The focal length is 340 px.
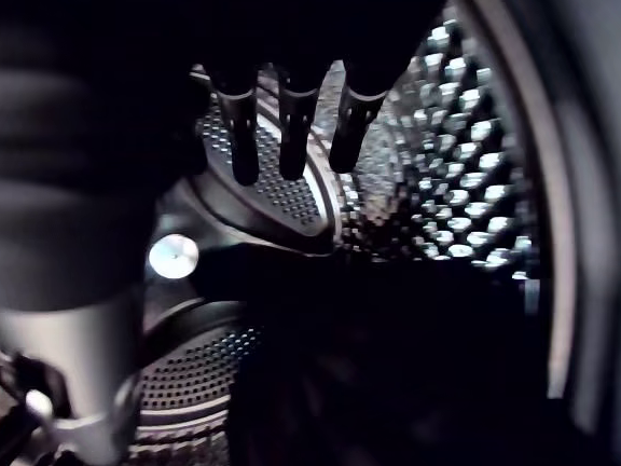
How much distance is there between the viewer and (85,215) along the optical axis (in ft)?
0.238

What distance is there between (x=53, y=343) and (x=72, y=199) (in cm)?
4.9

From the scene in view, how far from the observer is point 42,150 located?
6.0cm

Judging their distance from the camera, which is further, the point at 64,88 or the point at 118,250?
the point at 118,250

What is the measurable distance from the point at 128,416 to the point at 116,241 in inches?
3.08

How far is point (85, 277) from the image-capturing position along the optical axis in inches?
3.28

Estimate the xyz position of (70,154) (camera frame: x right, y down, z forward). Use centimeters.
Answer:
(-4.6, -1.5, 6.2)

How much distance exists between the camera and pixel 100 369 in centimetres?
10.2

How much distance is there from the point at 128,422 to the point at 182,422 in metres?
0.424

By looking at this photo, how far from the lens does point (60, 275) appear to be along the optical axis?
0.260 ft

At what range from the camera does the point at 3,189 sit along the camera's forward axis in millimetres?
62

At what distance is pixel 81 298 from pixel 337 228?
0.467 metres

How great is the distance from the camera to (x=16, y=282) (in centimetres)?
7.6

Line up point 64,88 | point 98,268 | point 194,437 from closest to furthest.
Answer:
point 64,88
point 98,268
point 194,437

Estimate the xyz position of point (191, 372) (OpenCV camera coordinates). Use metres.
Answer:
(-0.175, 0.206, 0.480)

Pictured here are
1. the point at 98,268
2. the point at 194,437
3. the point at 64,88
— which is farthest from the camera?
the point at 194,437

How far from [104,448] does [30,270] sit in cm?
8.4

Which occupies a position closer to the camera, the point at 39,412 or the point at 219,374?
the point at 39,412

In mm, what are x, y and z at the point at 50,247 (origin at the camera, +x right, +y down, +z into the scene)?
(-59, 3, 74)

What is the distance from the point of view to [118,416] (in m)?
0.115

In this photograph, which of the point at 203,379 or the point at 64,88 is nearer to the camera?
the point at 64,88

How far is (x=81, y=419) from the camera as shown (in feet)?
0.358
